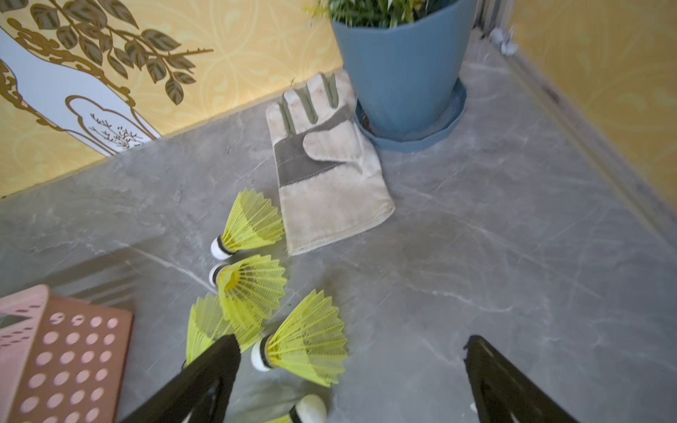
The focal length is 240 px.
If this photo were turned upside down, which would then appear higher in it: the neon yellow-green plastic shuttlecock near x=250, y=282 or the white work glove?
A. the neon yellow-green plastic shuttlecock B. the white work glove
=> A
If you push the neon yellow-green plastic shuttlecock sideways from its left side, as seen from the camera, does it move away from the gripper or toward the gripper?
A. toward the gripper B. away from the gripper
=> A
